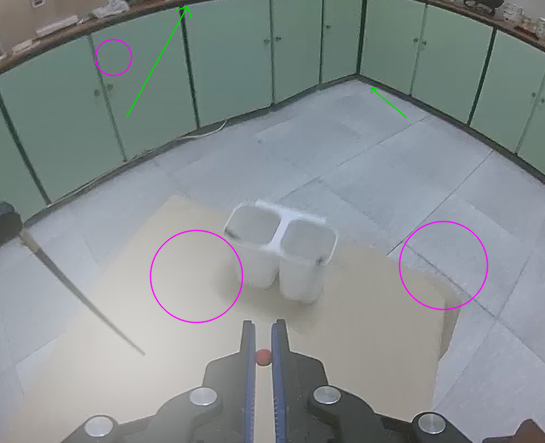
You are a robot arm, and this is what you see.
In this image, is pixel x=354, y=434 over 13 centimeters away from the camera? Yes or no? no
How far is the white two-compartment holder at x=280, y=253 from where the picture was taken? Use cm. approx. 44.0 centimeters
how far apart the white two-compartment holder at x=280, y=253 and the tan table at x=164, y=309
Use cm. approx. 22.2 centimeters
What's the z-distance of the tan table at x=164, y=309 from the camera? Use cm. approx. 51.4 centimeters
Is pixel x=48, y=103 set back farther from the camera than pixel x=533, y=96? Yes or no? no
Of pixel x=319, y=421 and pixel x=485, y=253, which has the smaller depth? pixel x=319, y=421
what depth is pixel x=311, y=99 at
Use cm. approx. 213.5 centimeters
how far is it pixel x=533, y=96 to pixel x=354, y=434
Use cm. approx. 213.0 centimeters
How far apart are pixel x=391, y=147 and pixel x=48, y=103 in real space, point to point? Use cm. approx. 169.8 centimeters
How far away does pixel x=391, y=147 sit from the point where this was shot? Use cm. approx. 174.9 centimeters
